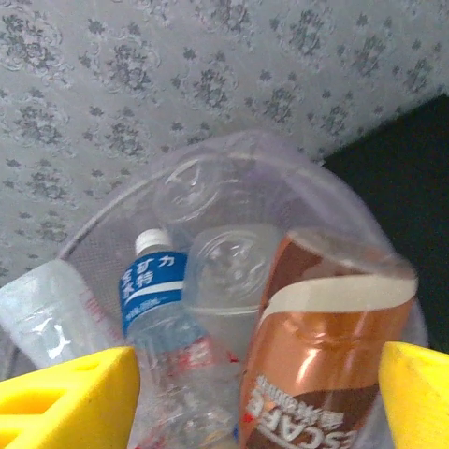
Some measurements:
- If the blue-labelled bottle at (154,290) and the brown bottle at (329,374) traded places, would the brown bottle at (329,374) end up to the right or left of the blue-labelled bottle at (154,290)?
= left
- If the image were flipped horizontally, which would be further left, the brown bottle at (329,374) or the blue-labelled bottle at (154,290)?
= the brown bottle
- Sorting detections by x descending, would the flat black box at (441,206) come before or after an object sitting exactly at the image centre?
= before
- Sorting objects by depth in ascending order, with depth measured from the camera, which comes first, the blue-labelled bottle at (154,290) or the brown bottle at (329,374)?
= the brown bottle
